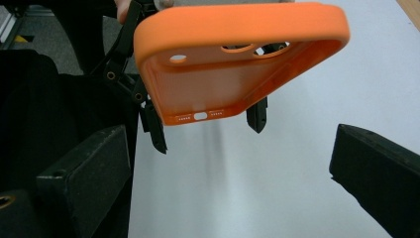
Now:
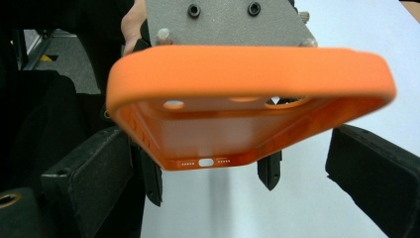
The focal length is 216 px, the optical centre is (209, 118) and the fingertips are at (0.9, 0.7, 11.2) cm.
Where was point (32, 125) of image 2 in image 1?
[14, 106]
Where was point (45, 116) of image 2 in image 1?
[27, 96]
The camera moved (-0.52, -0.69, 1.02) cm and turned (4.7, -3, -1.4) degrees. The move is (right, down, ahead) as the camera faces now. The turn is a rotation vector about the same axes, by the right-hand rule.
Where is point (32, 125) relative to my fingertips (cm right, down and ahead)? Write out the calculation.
Match in image 1: (14, 106)
Lens distortion: small
Corrected for the turn = (14, 106) rotated by (-4.7, 3, 1.4) degrees = (34, 119)
Parallax in y = 119 - 125 = -6 px, too small to triangulate
Depth by eye ≈ 25.8 cm
Right of the camera ≈ -21.4 cm
Down from the camera ≈ 0.8 cm
From the fingertips = (right, down, depth) - fingertips = (-21.4, 0.8, 25.8) - (0.9, 0.7, 11.2) = (-22.3, 0.1, 14.6) cm
Would the fingertips close on that exact spot? no
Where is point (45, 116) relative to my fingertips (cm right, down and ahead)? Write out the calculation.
Match in image 1: (27, 96)
Lens distortion: small
Corrected for the turn = (27, 96) rotated by (-4.7, 3, 1.4) degrees = (47, 110)
Parallax in y = 110 - 116 = -6 px, too small to triangulate
Depth by eye ≈ 26.4 cm
Right of the camera ≈ -20.3 cm
Down from the camera ≈ -0.3 cm
From the fingertips = (right, down, depth) - fingertips = (-20.3, -0.3, 26.4) - (0.9, 0.7, 11.2) = (-21.2, -1.0, 15.2) cm
Would the fingertips close on that exact spot? no
